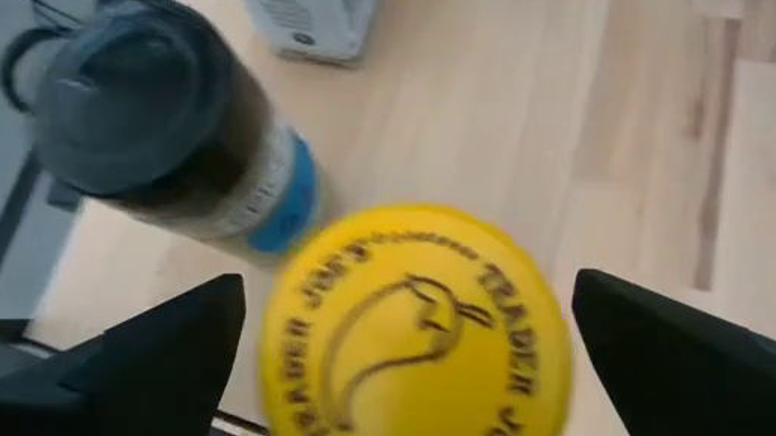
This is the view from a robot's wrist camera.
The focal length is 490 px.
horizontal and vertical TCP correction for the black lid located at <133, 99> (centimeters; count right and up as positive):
-6, 4
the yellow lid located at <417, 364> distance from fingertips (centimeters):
4
